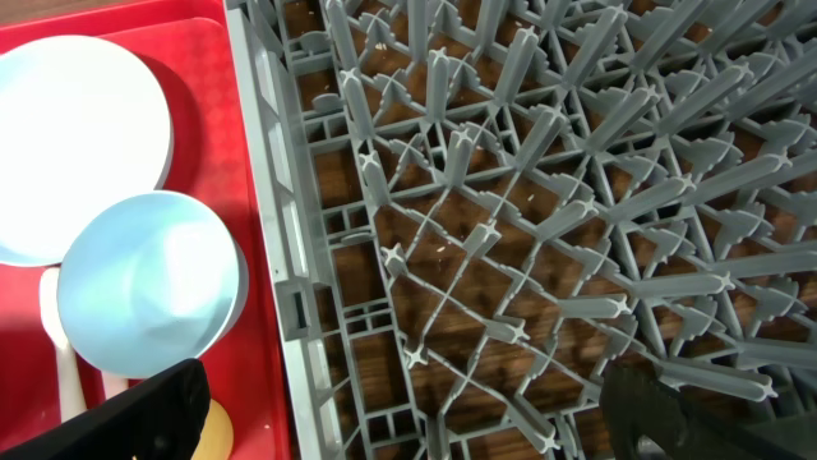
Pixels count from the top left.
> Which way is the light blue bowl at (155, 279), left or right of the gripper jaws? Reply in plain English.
Hmm, left.
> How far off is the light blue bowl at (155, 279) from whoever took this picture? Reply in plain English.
Around 0.303 m.
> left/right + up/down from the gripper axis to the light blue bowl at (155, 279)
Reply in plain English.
Shift 0.185 m to the left and 0.088 m down.
